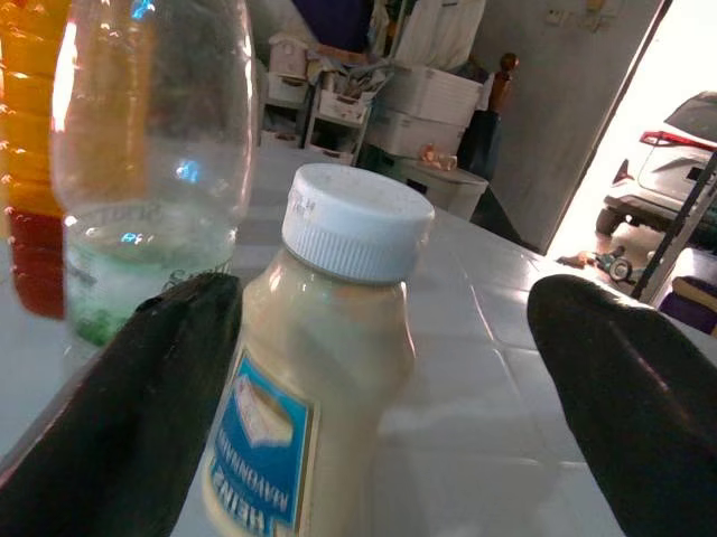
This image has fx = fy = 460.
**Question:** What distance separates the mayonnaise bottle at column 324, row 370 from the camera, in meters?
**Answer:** It's about 0.121 meters away.

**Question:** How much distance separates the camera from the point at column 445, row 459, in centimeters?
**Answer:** The point at column 445, row 459 sits about 22.2 centimeters away.

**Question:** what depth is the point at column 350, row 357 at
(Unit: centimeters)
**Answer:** Somewhere near 12.2 centimeters.

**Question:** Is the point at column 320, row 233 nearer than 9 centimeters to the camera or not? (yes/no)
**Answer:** No.

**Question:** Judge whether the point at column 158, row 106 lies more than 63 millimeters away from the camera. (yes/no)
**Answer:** Yes.

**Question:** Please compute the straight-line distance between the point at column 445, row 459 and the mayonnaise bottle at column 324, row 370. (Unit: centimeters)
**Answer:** Around 13.2 centimeters.

